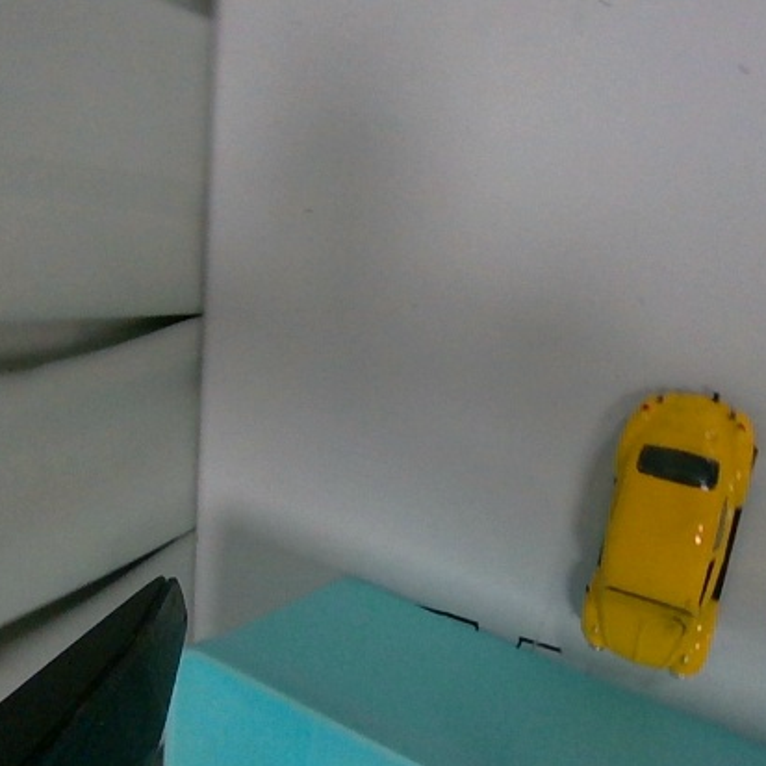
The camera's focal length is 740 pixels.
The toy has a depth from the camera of 10 inches.
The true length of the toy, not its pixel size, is 4 inches.
